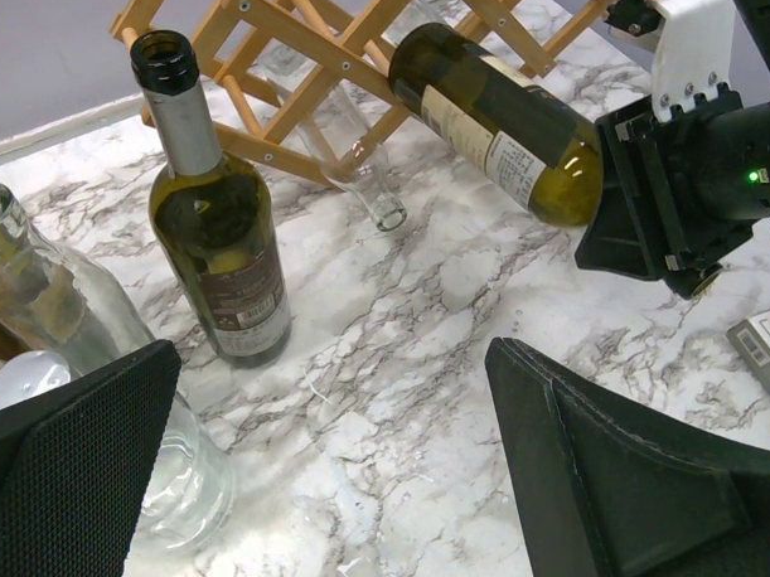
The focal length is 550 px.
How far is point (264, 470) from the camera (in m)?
0.427
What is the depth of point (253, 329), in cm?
40.5
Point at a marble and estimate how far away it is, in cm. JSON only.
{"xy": [356, 428], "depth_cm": 44.7}
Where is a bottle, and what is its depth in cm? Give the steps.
Location: (512, 129)
Edges: (471, 162), (532, 83)
Size in the image = √((532 - 471)² + (162 - 83)²) = 100 px
True size ≈ 6.9 cm
Depth = focal length × true size / size in the image = 550 × 6.9 / 100 = 38.0 cm
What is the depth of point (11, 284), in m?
0.264
